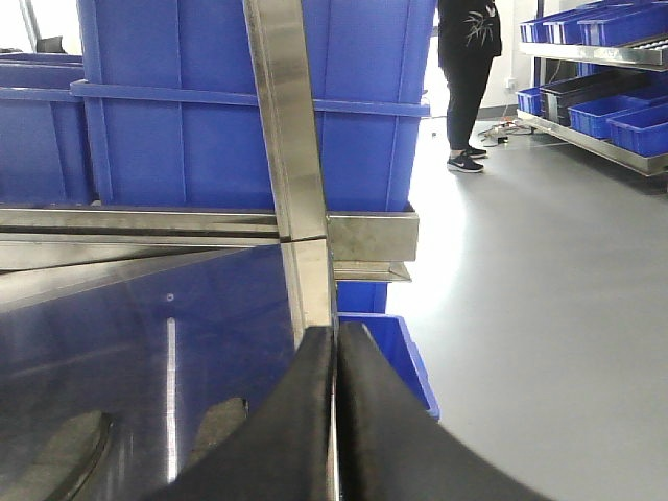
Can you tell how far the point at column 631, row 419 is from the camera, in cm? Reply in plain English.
Along the camera's viewing axis, the point at column 631, row 419 is 149 centimetres out.
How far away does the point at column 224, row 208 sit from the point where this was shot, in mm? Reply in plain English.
The point at column 224, row 208 is at a depth of 745 millimetres.
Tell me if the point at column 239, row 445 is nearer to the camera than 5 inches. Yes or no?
yes
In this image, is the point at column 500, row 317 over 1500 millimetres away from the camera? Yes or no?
yes
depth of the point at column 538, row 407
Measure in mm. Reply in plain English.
From where the picture was taken, the point at column 538, row 407 is about 1578 millimetres away.
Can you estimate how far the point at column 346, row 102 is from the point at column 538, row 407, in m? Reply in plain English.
The distance separating the point at column 538, row 407 and the point at column 346, row 102 is roughly 1.28 metres.
